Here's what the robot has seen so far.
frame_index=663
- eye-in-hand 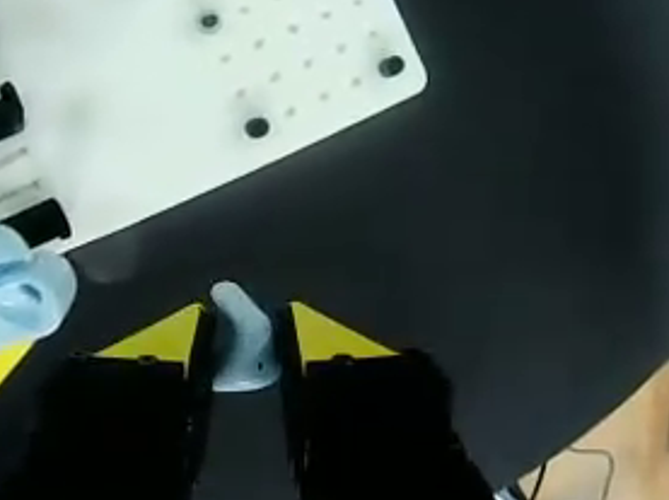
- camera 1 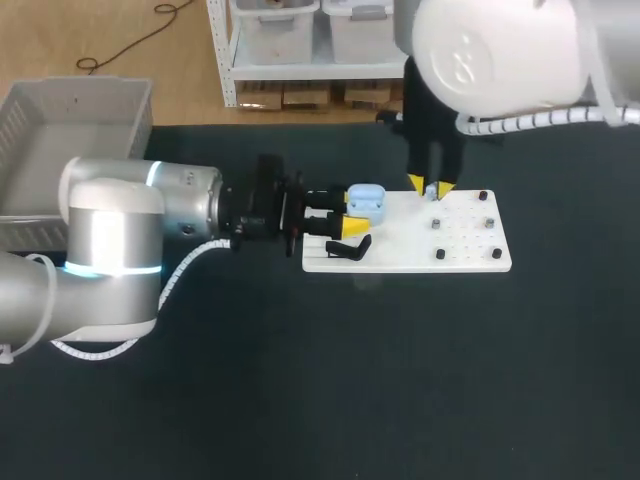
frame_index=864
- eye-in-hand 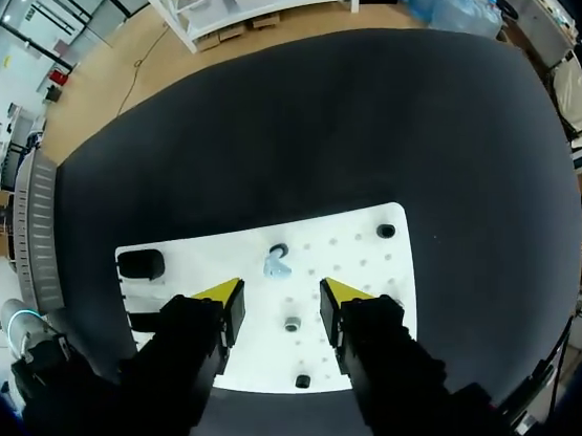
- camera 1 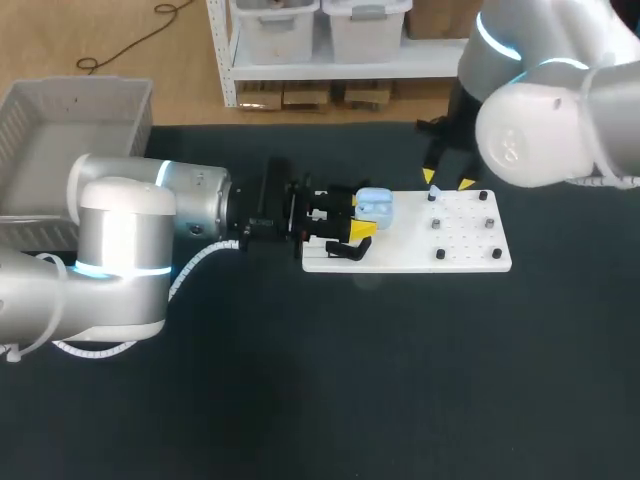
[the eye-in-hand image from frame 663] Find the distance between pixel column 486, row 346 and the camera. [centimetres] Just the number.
33.3
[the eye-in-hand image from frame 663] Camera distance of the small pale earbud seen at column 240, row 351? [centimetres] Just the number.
10.4
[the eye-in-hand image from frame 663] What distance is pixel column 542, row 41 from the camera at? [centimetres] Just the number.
28.9
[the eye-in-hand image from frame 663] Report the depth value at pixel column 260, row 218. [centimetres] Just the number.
27.6
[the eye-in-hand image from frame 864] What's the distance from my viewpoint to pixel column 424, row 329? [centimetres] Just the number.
14.8
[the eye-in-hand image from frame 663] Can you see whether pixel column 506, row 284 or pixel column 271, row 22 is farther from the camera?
pixel column 506, row 284
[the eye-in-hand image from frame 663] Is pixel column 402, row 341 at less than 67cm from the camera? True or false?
true
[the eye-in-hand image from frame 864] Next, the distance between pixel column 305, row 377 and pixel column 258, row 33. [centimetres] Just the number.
159.6
